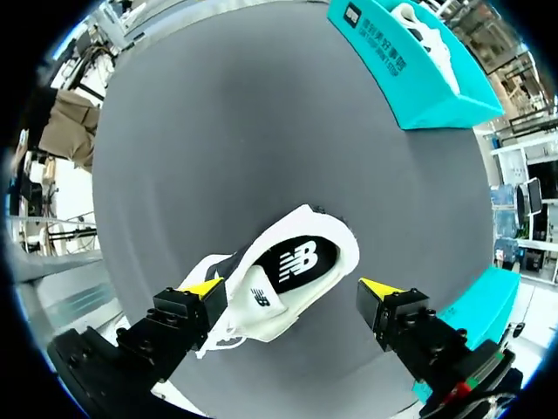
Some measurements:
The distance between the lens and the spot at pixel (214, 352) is 9.6 inches.
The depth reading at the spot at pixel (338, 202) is 10.0 inches.
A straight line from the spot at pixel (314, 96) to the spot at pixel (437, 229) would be 12.6 inches long.
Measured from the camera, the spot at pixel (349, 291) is 10.1 inches away.
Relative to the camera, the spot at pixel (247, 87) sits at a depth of 9.5 inches.
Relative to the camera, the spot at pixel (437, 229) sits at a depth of 10.4 inches.
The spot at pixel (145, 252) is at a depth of 9.3 inches.
